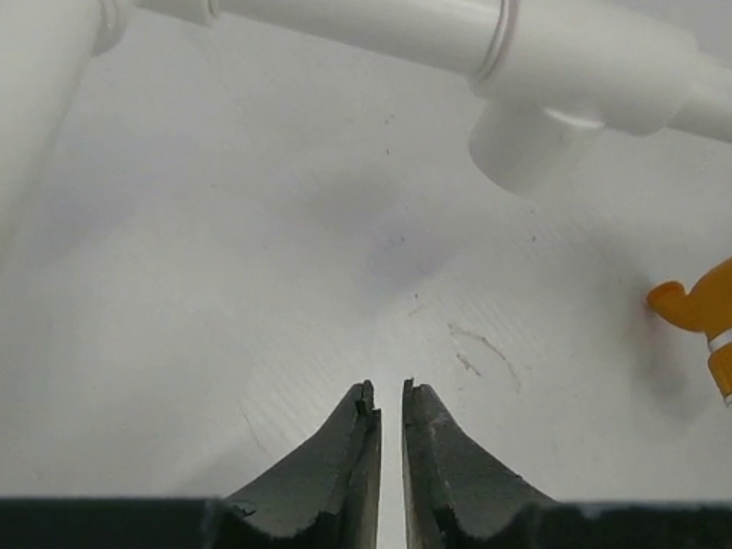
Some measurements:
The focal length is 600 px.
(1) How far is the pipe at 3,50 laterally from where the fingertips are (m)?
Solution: left by 0.07
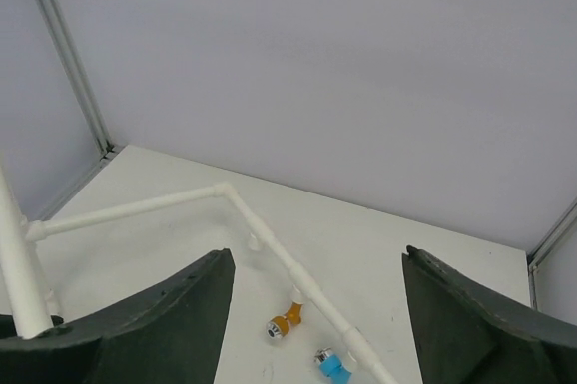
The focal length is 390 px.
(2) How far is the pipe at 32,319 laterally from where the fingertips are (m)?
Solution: left by 0.30
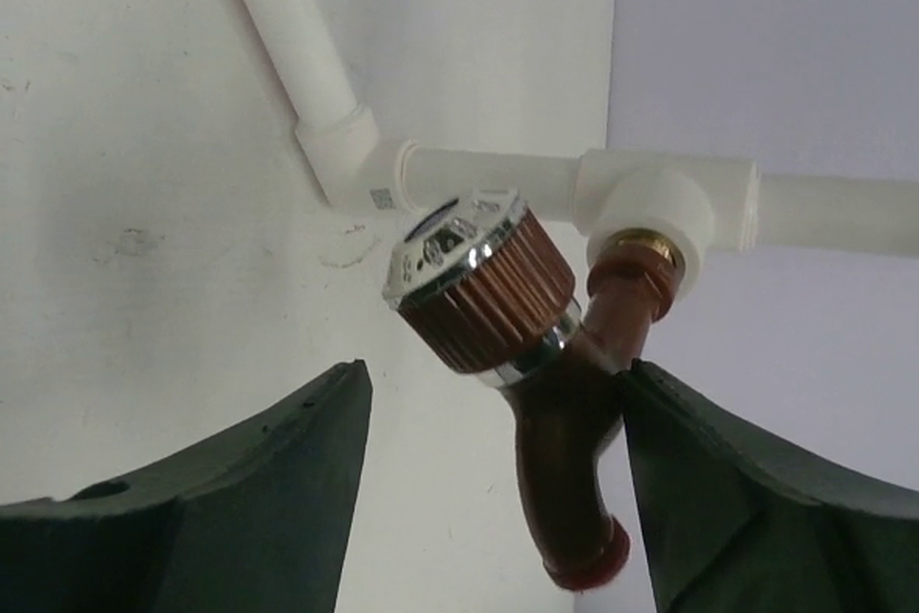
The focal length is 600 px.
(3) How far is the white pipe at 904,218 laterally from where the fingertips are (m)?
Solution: right by 0.13
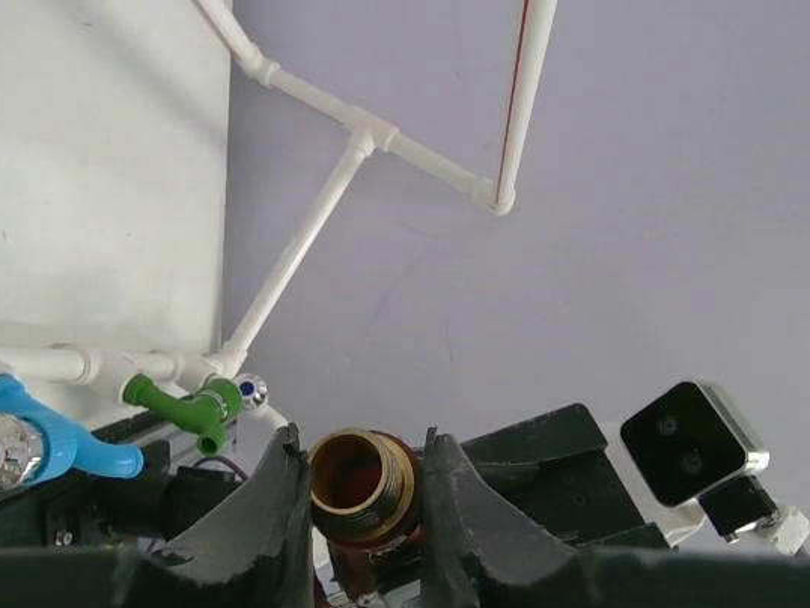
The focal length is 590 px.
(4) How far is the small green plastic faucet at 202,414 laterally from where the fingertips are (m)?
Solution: left by 0.15
